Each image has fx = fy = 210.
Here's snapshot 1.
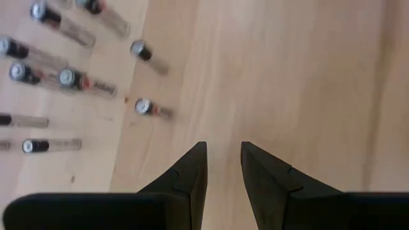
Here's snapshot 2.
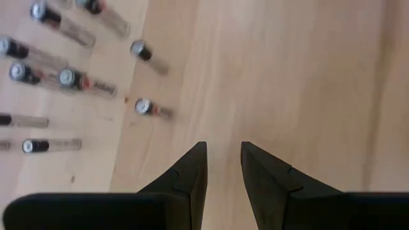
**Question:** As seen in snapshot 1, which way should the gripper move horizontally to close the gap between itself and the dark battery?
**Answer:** Left

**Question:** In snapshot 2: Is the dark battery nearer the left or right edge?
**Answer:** Left

